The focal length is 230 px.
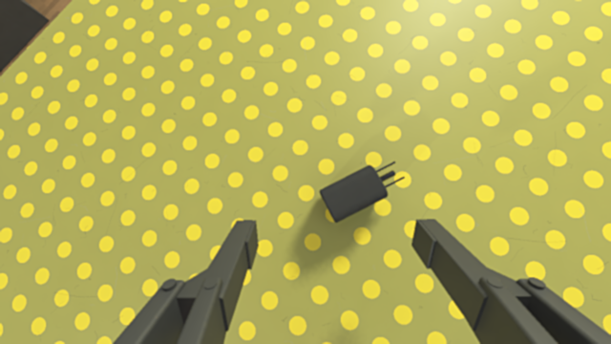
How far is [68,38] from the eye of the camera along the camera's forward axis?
24.3 cm

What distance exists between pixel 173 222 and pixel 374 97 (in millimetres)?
209

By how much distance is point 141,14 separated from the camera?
0.24 meters

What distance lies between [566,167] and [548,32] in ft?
0.40

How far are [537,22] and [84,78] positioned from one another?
0.43 meters

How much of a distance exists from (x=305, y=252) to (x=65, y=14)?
0.36 m

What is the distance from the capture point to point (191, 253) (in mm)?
193

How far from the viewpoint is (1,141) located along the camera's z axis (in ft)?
0.75

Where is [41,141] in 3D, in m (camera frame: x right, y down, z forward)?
(-0.261, -0.030, 0.225)

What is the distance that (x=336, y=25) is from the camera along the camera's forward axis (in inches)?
8.57

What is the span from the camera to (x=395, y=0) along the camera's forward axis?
217mm

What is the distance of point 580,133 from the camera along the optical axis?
0.598ft

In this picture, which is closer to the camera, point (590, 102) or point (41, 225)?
point (590, 102)

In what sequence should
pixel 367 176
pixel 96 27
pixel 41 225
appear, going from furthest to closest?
pixel 96 27
pixel 41 225
pixel 367 176

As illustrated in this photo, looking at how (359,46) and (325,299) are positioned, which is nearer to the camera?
(325,299)

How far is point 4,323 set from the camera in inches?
7.77

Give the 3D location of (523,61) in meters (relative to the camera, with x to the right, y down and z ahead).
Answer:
(0.188, -0.095, 0.196)
